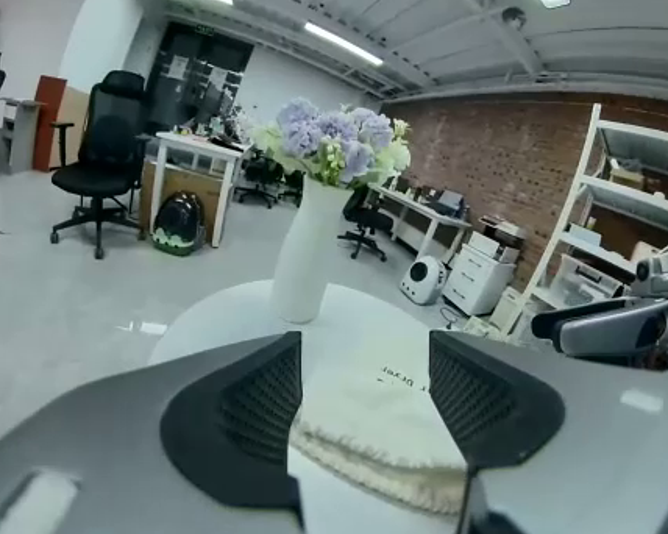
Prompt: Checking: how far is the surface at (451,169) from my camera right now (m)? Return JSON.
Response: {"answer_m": 2.690}

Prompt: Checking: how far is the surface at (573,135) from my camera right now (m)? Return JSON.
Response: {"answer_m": 1.289}

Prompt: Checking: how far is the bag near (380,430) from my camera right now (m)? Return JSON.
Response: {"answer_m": 0.258}

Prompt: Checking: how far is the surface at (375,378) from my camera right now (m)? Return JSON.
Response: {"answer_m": 0.332}

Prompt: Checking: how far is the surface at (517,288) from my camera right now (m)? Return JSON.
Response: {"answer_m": 1.911}

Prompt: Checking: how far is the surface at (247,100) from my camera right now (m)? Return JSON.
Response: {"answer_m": 3.571}

